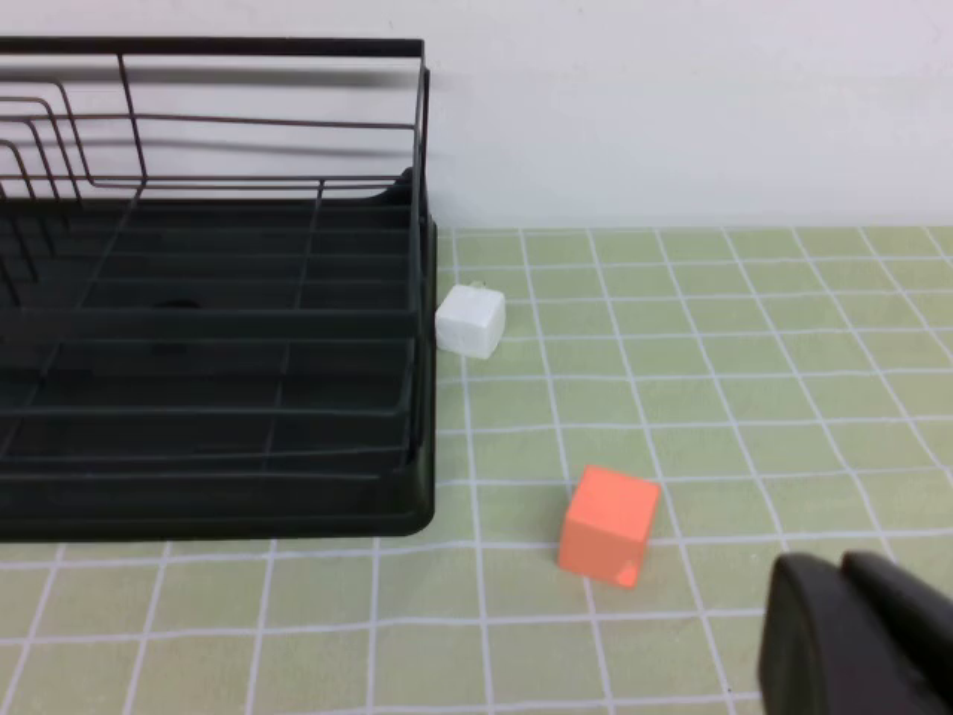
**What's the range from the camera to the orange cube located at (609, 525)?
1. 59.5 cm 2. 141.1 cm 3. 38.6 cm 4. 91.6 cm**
3

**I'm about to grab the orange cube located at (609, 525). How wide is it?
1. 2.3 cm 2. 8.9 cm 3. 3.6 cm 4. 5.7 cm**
3

